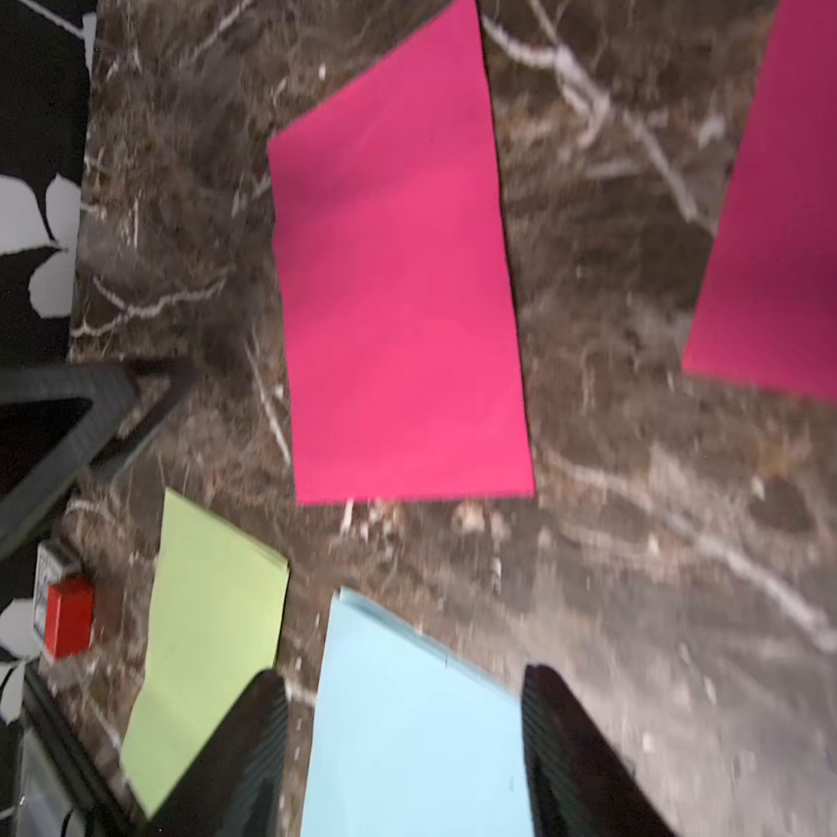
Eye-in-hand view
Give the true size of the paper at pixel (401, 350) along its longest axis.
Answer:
0.207 metres
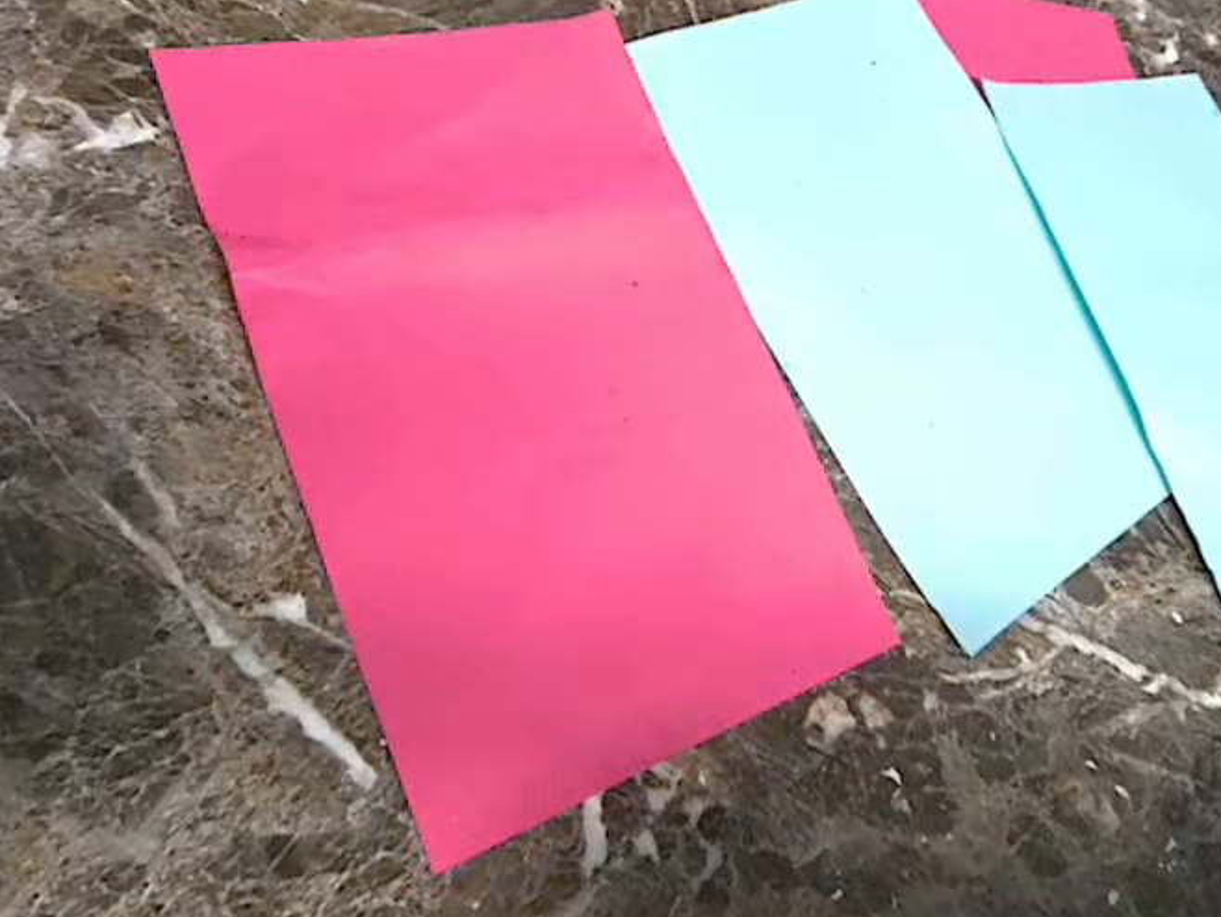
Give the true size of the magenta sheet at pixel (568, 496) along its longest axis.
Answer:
0.206 metres
